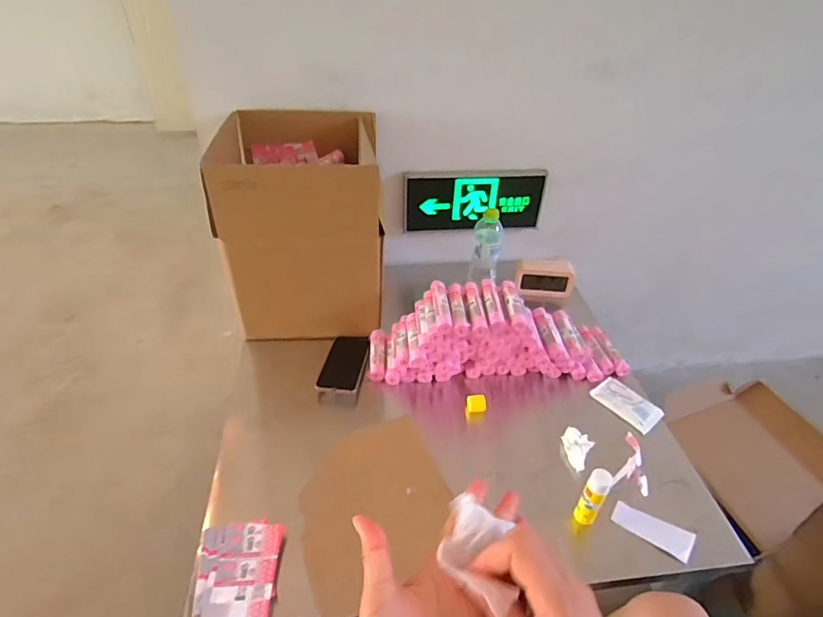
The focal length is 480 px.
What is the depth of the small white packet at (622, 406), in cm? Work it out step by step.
Edges: (599, 384), (656, 425)
True size ≈ 13.3 cm
Size in the image = √((656 - 599)² + (425 - 384)²) = 70 px
Depth = focal length · true size / size in the image = 480 · 13.3 / 70 = 91.2 cm
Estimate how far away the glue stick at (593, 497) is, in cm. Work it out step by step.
Edges: (606, 470), (579, 525)
True size ≈ 9.1 cm
Size in the image = √((606 - 579)² + (525 - 470)²) = 61 px
Depth = focal length · true size / size in the image = 480 · 9.1 / 61 = 71.6 cm
